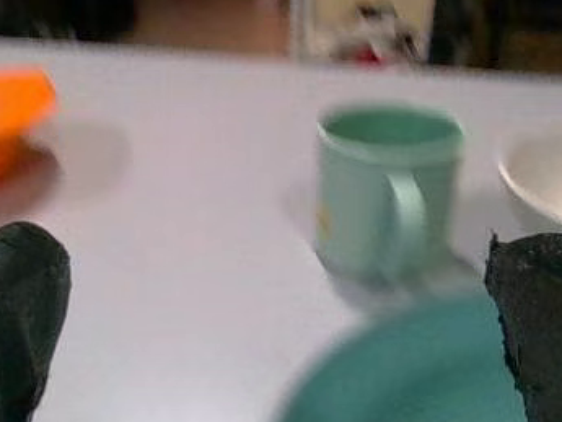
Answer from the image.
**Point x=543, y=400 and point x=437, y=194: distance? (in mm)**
roughly 258 mm

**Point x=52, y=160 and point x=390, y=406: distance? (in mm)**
roughly 344 mm

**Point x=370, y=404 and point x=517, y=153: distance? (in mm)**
roughly 187 mm

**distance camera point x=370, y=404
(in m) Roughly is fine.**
roughly 0.26 m

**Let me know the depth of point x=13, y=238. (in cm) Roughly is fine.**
roughly 9 cm

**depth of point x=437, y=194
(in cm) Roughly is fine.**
roughly 34 cm

